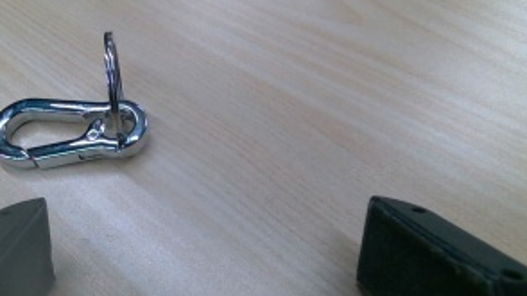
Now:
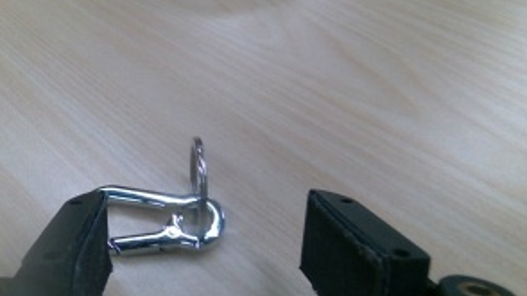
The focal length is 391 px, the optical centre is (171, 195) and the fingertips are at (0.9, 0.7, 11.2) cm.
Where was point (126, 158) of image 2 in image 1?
[51, 77]
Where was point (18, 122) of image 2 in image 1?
out of view
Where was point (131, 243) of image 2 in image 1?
[49, 152]
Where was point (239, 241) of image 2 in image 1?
[166, 147]
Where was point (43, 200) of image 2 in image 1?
out of view
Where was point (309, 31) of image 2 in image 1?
out of view
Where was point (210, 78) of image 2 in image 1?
out of view
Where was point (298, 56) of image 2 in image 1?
out of view
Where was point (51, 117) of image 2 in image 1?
out of view
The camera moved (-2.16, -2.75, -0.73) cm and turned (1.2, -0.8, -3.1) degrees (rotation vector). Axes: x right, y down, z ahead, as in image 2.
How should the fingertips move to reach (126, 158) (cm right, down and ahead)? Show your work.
In image 1: (51, 77)
Lens distortion: small
Corrected for the turn = (51, 77) rotated by (-1.2, 0.8, 3.1) degrees = (64, 80)
Parallax in y = 80 - 158 = -78 px
Pixels from centre = 80 - 195 = -115 px
Depth = (focal length · move down - pixels from centre · move ahead) / parallax = (391 · (-2.75) - (-115) · (-0.73)) / (-78) = (-1075.25 - 83.95) / (-78) = -1159.2 / (-78) = 14.9 cm
Right of the camera = (x - centre x) · depth / focal length = (126 - 171) · 14.9 / 391 = -1.7 cm
Down from the camera = (y - centre y) · depth / focal length = (158 - 195) · 14.9 / 391 = -1.4 cm
From the fingertips = (right, down, depth) - fingertips = (-1.7, -1.4, 14.9) - (0.9, 0.7, 11.2) = (-2.6, -2.1, 3.7) cm
Would the fingertips close on that exact spot? no
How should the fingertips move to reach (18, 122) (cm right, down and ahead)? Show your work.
In image 1: out of view, so can't triangulate
Estimated depth ≈ 15.6 cm
Right of the camera = (x - centre x) · depth / focal length = (18 - 171) · 15.6 / 391 = -6.1 cm
Down from the camera = (y - centre y) · depth / focal length = (122 - 195) · 15.6 / 391 = -2.9 cm
From the fingertips = (right, down, depth) - fingertips = (-6.1, -2.9, 15.6) - (0.9, 0.7, 11.2) = (-7.0, -3.6, 4.4) cm
Would the fingertips close on that exact spot? no
